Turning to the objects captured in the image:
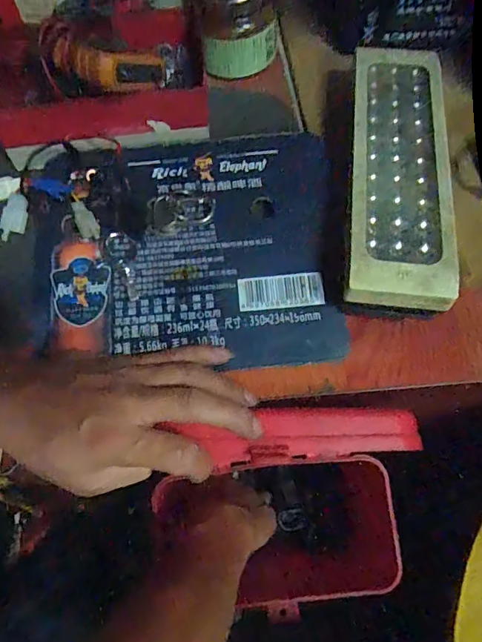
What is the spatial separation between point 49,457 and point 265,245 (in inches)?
8.16

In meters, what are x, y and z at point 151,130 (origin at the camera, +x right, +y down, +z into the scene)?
(-0.075, -0.159, 0.383)

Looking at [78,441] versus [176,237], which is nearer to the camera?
[78,441]

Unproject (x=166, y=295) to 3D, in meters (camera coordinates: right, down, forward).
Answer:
(-0.056, -0.019, 0.342)

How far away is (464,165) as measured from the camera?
15.46 inches

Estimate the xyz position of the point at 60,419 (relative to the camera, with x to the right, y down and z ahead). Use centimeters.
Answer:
(-10.7, 5.9, 27.2)

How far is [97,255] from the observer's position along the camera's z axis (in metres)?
0.350

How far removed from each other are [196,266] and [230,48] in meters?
0.228

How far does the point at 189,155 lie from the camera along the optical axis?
0.377 m

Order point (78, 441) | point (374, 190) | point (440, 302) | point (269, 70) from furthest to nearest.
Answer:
point (269, 70), point (374, 190), point (440, 302), point (78, 441)

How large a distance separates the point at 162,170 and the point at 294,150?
0.109 meters

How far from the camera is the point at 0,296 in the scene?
0.343 m

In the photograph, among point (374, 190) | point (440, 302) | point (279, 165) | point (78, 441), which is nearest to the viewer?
point (78, 441)

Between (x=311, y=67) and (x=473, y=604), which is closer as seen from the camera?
(x=473, y=604)

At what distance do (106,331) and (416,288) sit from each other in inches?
8.53

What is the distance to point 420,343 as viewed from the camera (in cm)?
33.7

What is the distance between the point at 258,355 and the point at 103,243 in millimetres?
147

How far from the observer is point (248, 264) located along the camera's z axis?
347 mm

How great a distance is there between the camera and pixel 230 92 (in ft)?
1.513

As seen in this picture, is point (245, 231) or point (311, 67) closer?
point (245, 231)

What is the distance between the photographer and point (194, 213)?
1.166 ft

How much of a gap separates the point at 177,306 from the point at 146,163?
0.126 metres

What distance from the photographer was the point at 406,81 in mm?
375
